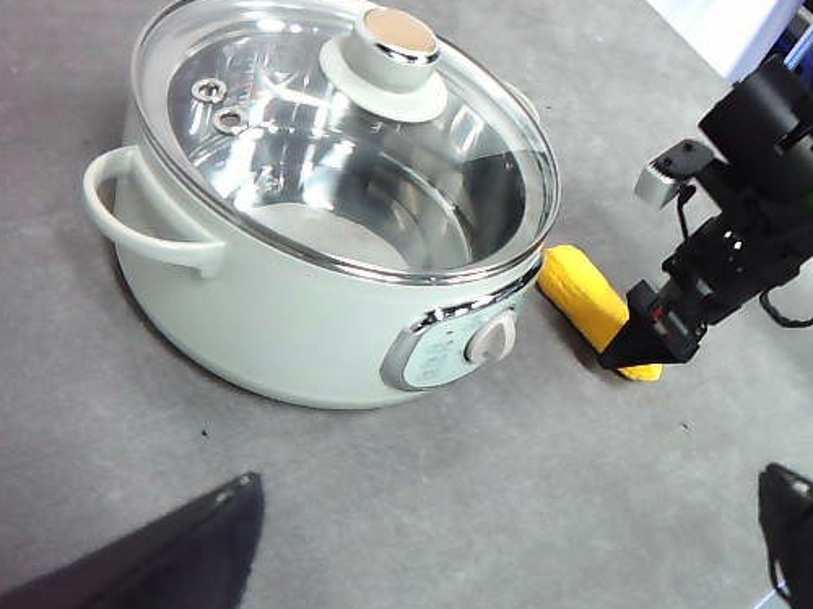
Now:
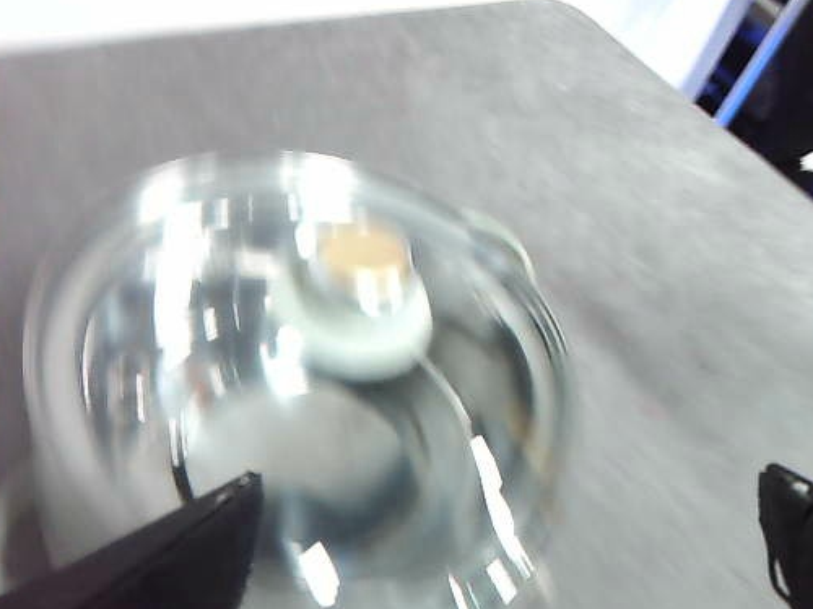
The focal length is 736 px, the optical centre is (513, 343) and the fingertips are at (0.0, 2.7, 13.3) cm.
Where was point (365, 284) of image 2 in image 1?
[398, 55]
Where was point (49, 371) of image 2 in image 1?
[147, 86]
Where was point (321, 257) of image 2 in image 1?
[367, 26]
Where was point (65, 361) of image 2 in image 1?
[161, 85]
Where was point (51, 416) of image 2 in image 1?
[149, 114]
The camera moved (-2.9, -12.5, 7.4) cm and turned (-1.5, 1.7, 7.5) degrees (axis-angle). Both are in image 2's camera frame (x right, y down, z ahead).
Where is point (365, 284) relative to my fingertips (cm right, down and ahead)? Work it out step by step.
Match in image 1: (398, 55)
Lens distortion: small
With the camera's turn undone = (398, 55) rotated by (1.5, -1.7, -7.5) degrees = (336, 50)
Shift in y = 50 - 284 = -234 px
Pixels from centre = 50 - 343 = -293 px
Depth = (focal length · move down - pixels from centre · move ahead) / shift = (736 · (-12.5) - (-293) · 7.4) / (-234) = (-9200 - (-2168.2)) / (-234) = -7031.8 / (-234) = 30.1 cm
Right of the camera = (x - centre x) · depth / focal length = (365 - 513) · 30.1 / 736 = -6.1 cm
Down from the camera = (y - centre y) · depth / focal length = (284 - 343) · 30.1 / 736 = -2.4 cm
Offset = (right, down, depth) - fingertips = (-6.1, -2.4, 30.1) - (0.0, 2.7, 13.3) = (-6.1, -5.1, 16.8) cm
Between the fingers? no
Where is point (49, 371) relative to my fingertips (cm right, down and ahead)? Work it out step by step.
Match in image 1: (147, 86)
Lens distortion: small
With the camera's turn undone = (147, 86) rotated by (1.5, -1.7, -7.5) degrees = (83, 113)
Shift in y = 113 - 371 = -258 px
Pixels from centre = 113 - 343 = -230 px
Depth = (focal length · move down - pixels from centre · move ahead) / shift = (736 · (-12.5) - (-230) · 7.4) / (-258) = (-9200 - (-1702)) / (-258) = -7498 / (-258) = 29.1 cm
Right of the camera = (x - centre x) · depth / focal length = (49 - 513) · 29.1 / 736 = -18.3 cm
Down from the camera = (y - centre y) · depth / focal length = (371 - 343) · 29.1 / 736 = 1.1 cm
Offset = (right, down, depth) - fingertips = (-18.3, 1.1, 29.1) - (0.0, 2.7, 13.3) = (-18.3, -1.6, 15.8) cm
Between the fingers? no
